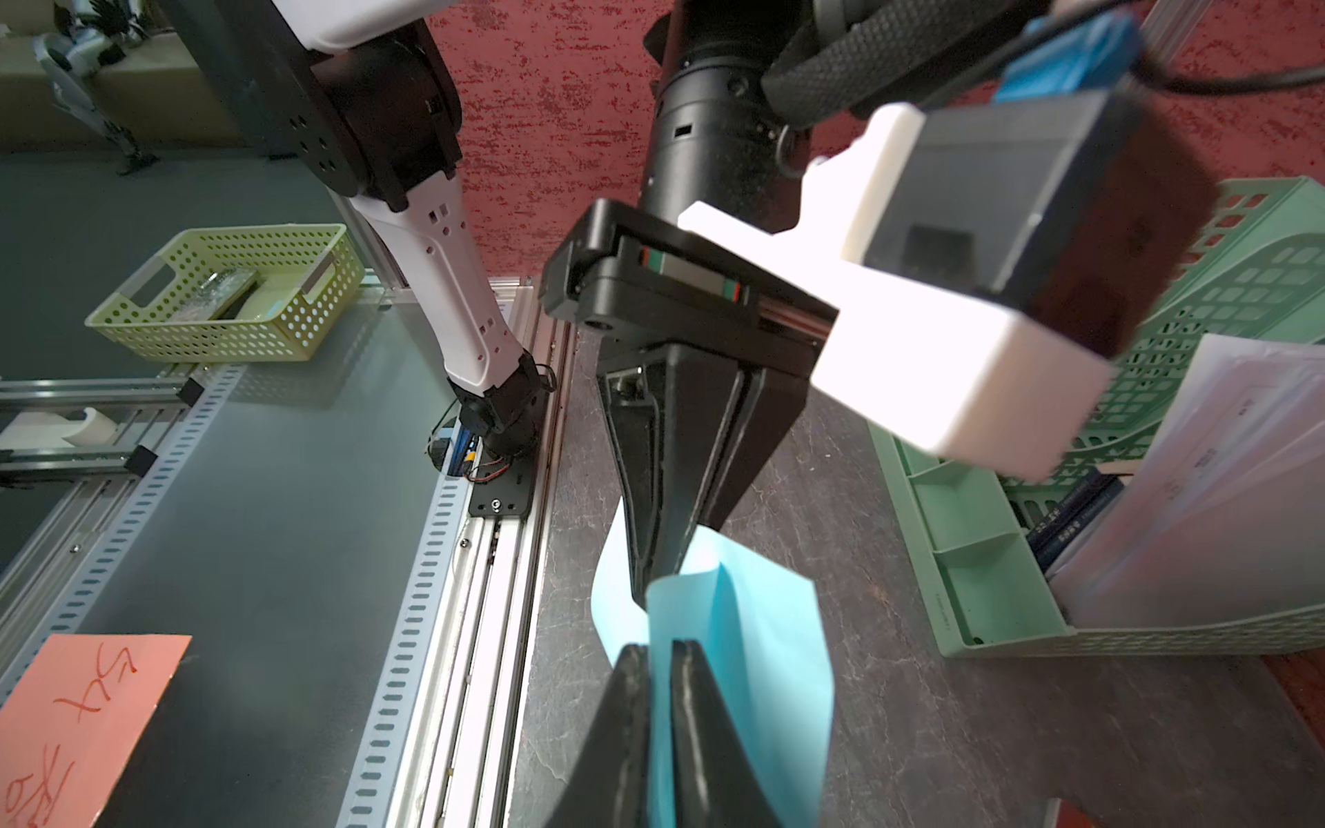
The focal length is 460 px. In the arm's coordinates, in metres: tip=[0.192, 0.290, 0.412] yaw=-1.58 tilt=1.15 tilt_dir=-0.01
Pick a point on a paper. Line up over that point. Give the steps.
Paper: at (760, 646)
Where the gripper would land: (657, 670)
Offset right in the image ≈ 0.023 m
Offset up in the image ≈ 0.006 m
Image right, in the arm's axes = (cos(yaw), sin(yaw)) = (cos(-1.58), sin(-1.58)) = (-0.009, -1.000)
Image up, in the arm's axes = (-sin(yaw), cos(yaw)) = (1.000, -0.009)
Move = offset right × image right + offset up × image up = 0.023 × (-0.009, -1.000) + 0.006 × (1.000, -0.009) = (0.006, -0.023) m
Goal = tip + move = (0.192, 0.290) + (0.006, -0.023) = (0.198, 0.267) m
Length of the move = √(0.006² + (-0.023)²) = 0.024 m
Already lined up (within 0.02 m)? 0.024 ≥ 0.02, so no
